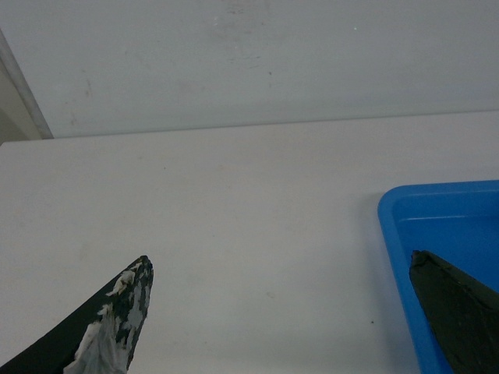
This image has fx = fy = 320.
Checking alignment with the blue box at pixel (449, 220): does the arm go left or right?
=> Easy: right.
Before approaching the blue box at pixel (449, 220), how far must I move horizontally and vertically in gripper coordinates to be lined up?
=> Go 0.188 meters to the right and 0.112 meters down.
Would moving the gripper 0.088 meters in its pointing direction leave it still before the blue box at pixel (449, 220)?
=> yes
